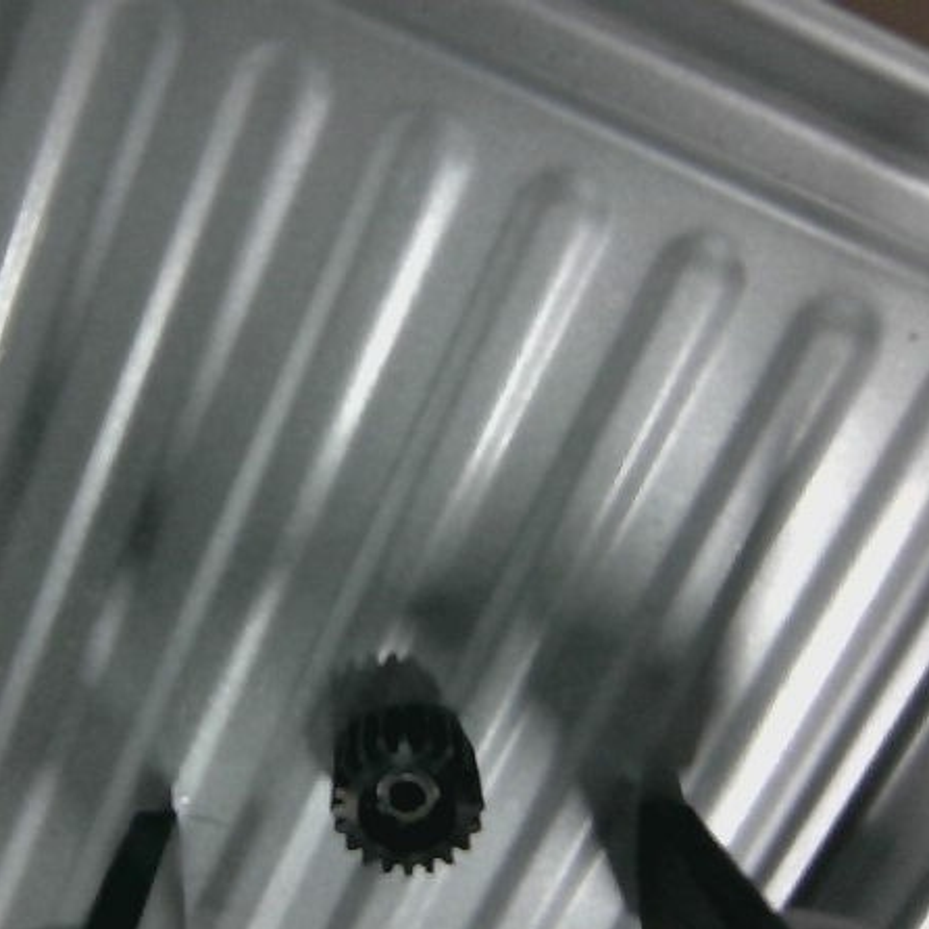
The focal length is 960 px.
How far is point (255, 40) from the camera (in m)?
0.122
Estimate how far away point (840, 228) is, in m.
0.124
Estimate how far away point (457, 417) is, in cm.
13.1
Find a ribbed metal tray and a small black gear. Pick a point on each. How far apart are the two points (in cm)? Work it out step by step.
Ribbed metal tray: at (196, 353), depth ≈ 13.1 cm
Small black gear: at (409, 802), depth ≈ 13.5 cm
Gap across the image ≈ 6.9 cm
Depth gap = 13.5 - 13.1 = 0.4 cm
Straight-line distance = sqrt(gap across the image^2 + depth gap^2) = sqrt(6.9^2 + 0.4^2) = 6.9 cm
